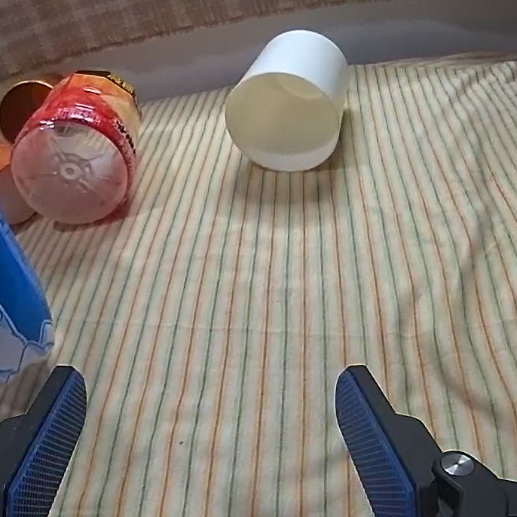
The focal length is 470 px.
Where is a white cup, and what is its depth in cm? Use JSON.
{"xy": [285, 110], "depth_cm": 26.9}
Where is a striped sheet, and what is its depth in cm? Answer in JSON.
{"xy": [481, 249], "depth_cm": 21.0}
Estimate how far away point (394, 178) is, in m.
0.269
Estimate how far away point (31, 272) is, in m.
0.203
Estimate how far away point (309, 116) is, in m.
0.267
